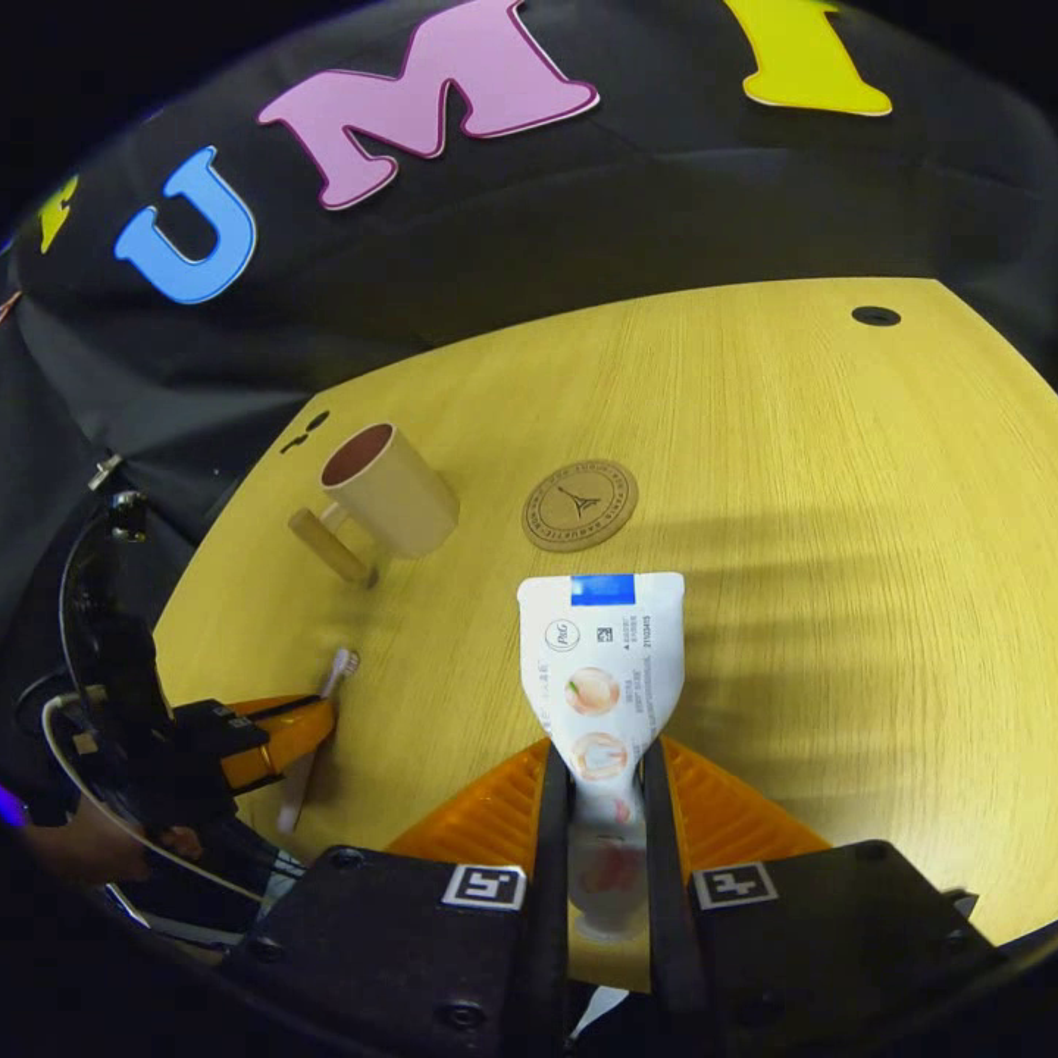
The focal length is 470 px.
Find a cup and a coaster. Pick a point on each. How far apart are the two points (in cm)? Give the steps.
Cup: pixel (385, 490), depth ≈ 33.1 cm
Coaster: pixel (581, 504), depth ≈ 35.8 cm
Gap across the image ≈ 14.9 cm
Depth gap = 35.8 − 33.1 = 2.7 cm
Total distance = √(gap across the image² + depth gap²) = √(14.9² + 2.7²) = 15.1 cm
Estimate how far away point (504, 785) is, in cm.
11.0
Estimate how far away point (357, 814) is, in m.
0.245
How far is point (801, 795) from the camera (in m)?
0.184
